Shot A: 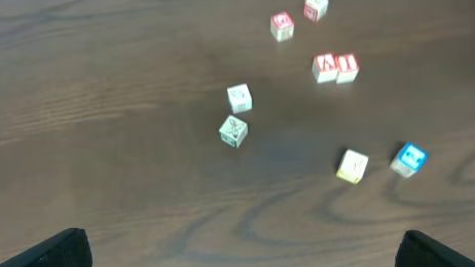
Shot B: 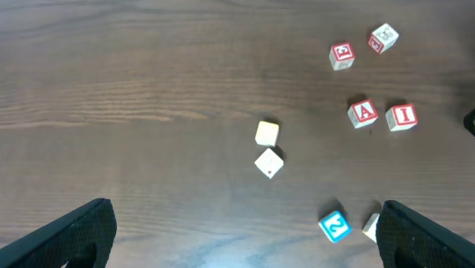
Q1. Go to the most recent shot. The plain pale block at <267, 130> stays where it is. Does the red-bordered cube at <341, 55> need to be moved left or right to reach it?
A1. left

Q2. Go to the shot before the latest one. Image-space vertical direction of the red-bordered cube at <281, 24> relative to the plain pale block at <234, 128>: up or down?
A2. up

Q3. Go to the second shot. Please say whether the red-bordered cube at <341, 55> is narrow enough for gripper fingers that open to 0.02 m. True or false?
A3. false

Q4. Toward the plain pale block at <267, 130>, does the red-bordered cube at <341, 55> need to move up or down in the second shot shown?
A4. down

